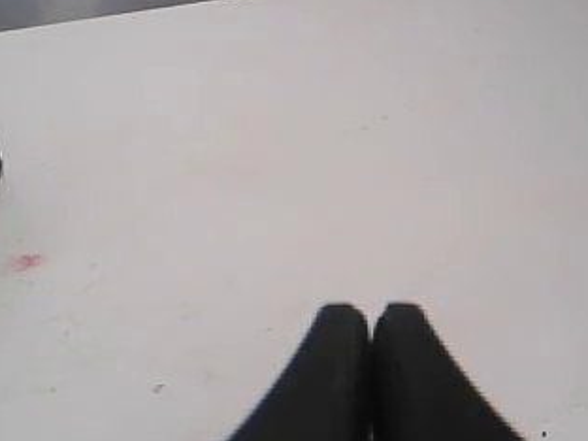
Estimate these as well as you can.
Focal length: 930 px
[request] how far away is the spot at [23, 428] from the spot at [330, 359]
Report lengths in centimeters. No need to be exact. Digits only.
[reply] 32
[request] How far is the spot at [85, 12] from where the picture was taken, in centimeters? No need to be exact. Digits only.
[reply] 94
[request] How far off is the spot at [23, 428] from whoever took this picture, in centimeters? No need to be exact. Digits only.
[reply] 39
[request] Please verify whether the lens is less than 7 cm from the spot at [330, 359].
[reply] No.
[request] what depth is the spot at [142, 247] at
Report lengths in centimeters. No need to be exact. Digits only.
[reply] 47
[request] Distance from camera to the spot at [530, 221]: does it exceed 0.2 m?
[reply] Yes.
